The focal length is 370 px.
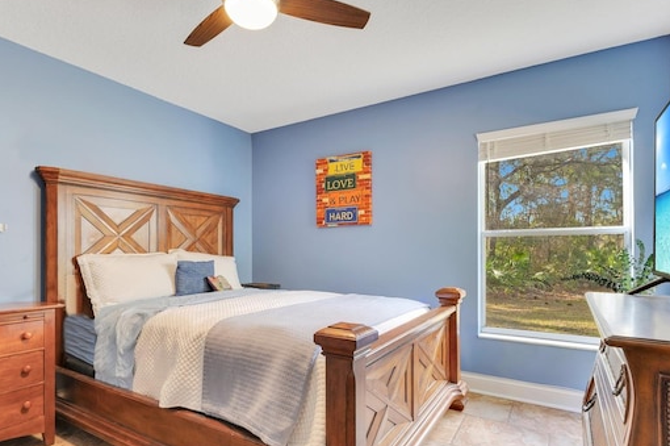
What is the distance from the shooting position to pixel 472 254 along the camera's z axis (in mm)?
3219

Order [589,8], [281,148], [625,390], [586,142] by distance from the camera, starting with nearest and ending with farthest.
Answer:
[625,390]
[589,8]
[586,142]
[281,148]

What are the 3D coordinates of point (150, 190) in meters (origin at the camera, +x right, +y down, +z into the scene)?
(-1.66, -0.29, 3.22)

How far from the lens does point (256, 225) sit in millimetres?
4496

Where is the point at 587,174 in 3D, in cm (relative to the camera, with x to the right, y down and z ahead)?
(196, -37, 301)

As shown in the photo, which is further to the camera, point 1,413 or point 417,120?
point 417,120

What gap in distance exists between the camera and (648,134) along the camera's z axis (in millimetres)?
2722

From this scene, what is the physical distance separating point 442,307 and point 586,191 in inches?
59.4

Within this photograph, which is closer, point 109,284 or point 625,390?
point 625,390

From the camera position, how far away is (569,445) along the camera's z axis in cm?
226

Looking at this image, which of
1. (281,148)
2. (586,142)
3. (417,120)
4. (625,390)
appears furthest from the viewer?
(281,148)

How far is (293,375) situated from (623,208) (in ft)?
9.08

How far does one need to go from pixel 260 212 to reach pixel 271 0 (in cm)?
296

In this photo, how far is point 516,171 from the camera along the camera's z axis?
3.25 metres

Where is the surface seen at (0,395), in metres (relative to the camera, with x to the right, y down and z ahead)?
(-1.91, 0.98, 1.94)

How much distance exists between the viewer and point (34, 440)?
2175 millimetres

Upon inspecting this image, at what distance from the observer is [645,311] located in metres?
1.26

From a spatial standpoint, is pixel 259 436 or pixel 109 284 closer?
pixel 259 436

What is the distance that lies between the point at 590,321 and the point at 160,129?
4.05m

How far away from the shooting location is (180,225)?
11.6 ft

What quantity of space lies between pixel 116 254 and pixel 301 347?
6.94 feet

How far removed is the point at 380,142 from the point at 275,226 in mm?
1573

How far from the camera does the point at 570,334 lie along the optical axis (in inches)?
117
